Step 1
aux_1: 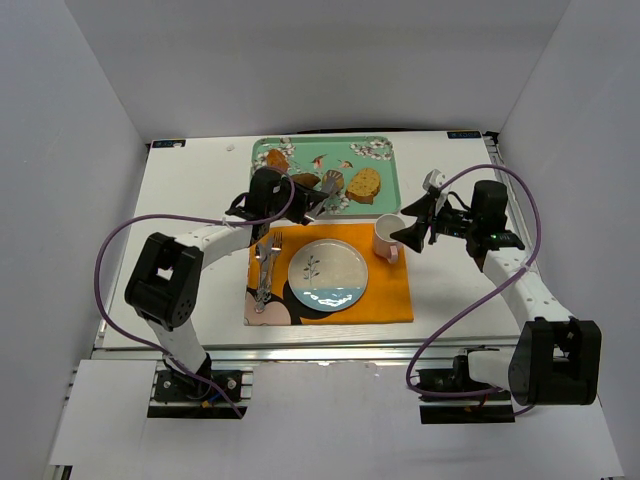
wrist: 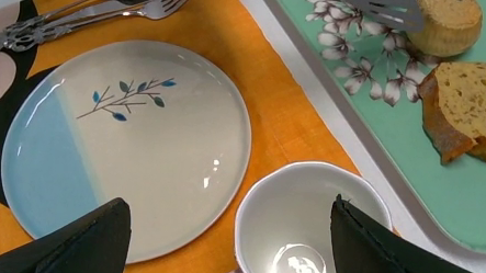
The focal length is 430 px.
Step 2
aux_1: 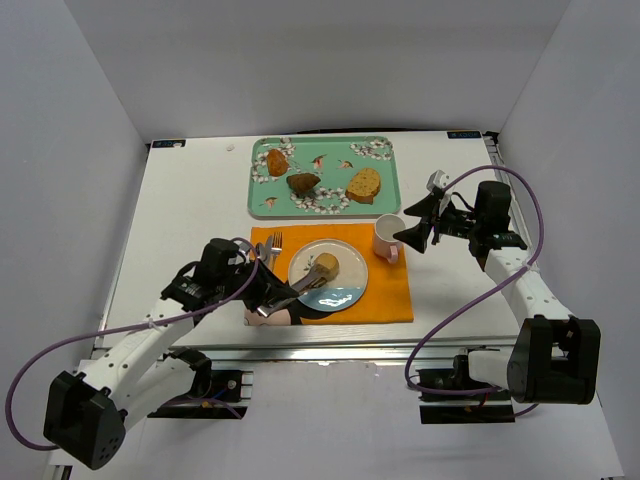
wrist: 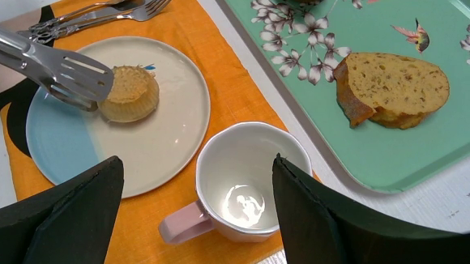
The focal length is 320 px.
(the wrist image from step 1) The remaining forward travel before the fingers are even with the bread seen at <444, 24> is 24.4 centimetres.
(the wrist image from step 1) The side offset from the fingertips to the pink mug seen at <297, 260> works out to 4.2 centimetres to the right.
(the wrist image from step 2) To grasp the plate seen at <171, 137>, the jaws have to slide left.
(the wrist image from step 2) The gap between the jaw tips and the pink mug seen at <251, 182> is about 17.0 centimetres.
